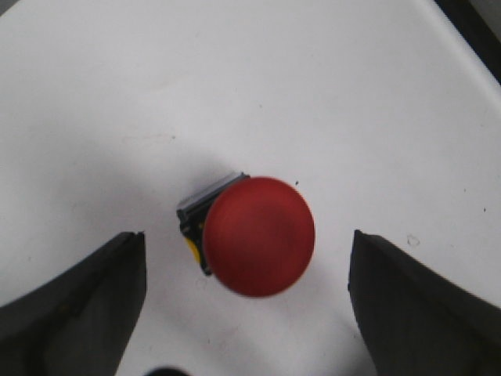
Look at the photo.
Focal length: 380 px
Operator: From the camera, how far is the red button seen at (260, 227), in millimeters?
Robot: 126mm.
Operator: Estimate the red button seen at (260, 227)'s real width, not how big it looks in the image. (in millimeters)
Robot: 38mm.
